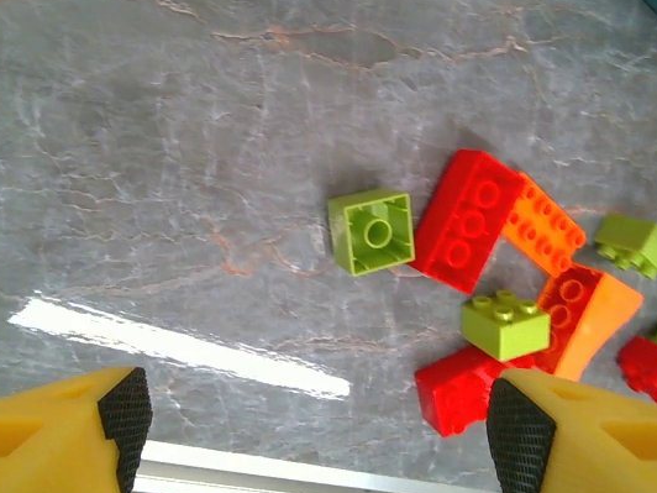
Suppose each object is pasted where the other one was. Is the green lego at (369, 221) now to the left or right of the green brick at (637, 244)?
right
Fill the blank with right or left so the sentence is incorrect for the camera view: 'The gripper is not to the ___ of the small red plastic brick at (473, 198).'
left
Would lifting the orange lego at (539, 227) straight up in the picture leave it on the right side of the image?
yes
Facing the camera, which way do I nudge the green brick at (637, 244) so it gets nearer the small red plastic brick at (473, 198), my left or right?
right
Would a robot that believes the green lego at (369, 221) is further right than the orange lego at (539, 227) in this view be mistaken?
yes
